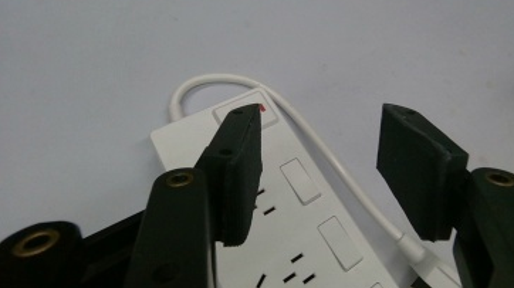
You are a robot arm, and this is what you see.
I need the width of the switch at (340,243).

Approx. 1.3 cm

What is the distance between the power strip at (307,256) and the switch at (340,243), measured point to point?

Approx. 2.1 cm

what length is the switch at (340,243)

Approx. 2.9 cm

